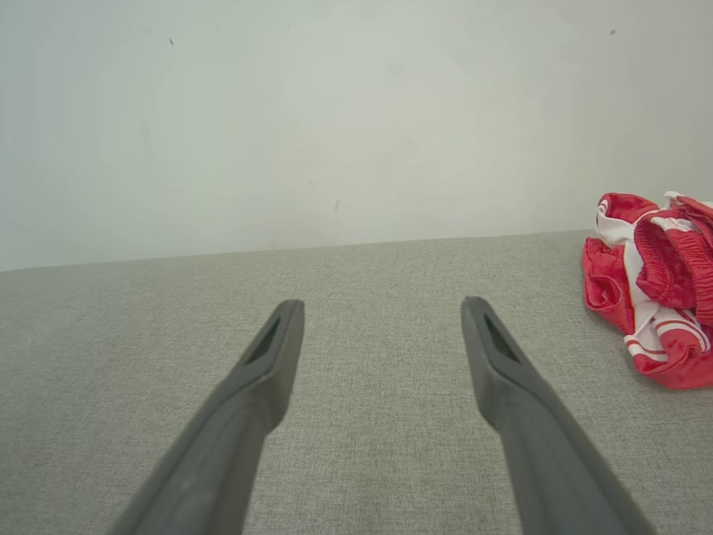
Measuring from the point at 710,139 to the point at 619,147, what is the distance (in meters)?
0.122

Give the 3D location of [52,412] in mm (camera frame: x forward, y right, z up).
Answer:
(282, -210, -101)

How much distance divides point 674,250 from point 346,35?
460 mm

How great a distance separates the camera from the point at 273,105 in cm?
58.6

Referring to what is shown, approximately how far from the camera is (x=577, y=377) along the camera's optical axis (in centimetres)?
23.8

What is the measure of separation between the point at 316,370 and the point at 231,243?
461 mm

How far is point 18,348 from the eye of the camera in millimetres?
362

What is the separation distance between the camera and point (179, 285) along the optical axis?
0.429 metres

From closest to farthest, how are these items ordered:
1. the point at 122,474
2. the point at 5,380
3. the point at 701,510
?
the point at 701,510 < the point at 122,474 < the point at 5,380

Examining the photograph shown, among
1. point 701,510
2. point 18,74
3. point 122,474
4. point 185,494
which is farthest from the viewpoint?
point 18,74

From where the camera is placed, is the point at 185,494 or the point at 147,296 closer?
the point at 185,494

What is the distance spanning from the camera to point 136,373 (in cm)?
30.5

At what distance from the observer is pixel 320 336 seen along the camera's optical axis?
31.2cm

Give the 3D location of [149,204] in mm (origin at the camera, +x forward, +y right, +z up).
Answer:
(681, -332, 101)

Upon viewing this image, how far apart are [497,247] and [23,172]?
75.6 cm

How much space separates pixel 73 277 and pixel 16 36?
1.260ft

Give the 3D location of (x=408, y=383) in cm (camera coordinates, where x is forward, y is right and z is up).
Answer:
(25.5, 3.4, -7.6)

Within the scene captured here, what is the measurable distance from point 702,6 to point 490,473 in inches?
23.78

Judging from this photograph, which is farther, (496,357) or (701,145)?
(701,145)

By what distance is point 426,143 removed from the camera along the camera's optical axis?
0.571m

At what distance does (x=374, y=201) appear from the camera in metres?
0.618

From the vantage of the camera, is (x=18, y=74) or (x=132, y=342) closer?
(x=132, y=342)

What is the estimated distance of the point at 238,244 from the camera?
2.252 ft
